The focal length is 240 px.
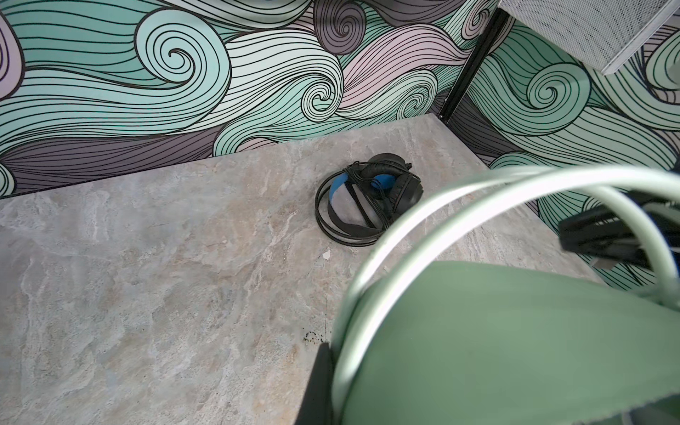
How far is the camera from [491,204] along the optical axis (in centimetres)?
6.6

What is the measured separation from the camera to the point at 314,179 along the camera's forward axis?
56.1 cm

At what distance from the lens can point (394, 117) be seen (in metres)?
0.762

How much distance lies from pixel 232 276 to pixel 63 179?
1.284ft

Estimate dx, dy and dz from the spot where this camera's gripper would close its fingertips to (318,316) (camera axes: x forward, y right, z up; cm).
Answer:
(30.3, -2.6, -10.1)

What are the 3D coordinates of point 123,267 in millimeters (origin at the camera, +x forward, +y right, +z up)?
(389, -345, -75)

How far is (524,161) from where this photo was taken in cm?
67.8

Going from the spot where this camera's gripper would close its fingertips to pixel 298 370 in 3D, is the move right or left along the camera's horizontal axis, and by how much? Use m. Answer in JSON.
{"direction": "left", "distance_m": 0.052}

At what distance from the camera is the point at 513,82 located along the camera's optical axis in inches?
25.65

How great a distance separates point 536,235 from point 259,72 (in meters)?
0.729

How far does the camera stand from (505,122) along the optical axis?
695 millimetres

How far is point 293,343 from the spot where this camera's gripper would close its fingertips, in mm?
311

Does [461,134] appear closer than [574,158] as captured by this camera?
No

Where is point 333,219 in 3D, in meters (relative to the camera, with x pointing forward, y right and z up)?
(0.489, -0.003, -0.002)

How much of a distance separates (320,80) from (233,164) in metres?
0.274

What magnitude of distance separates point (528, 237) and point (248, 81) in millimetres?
719

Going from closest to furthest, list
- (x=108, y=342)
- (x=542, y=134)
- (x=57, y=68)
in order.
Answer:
(x=108, y=342) → (x=57, y=68) → (x=542, y=134)

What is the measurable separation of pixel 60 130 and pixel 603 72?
0.985 meters

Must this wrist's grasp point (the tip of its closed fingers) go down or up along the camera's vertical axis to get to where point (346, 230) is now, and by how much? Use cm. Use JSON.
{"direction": "up", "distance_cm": 2.7}

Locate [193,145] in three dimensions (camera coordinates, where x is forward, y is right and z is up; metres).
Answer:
(0.532, -0.316, 0.153)

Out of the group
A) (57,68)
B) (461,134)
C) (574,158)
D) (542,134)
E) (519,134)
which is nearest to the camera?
(57,68)

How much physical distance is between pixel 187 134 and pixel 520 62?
0.840m

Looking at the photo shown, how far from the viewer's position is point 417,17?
0.552 metres

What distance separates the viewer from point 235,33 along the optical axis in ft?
1.391

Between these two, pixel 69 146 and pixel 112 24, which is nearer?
pixel 112 24

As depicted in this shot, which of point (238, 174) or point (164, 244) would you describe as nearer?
point (164, 244)

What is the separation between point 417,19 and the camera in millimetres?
557
